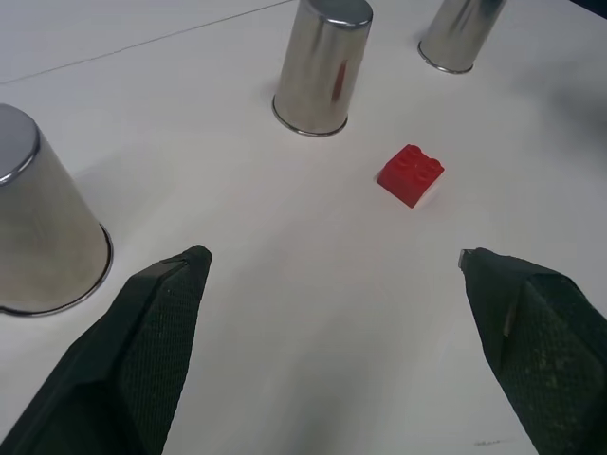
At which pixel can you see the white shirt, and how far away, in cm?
no white shirt in view
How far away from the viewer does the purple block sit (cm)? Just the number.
no purple block visible
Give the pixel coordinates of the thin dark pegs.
no thin dark pegs in view
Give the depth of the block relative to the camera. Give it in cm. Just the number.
25.2
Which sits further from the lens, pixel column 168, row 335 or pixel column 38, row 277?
pixel column 38, row 277
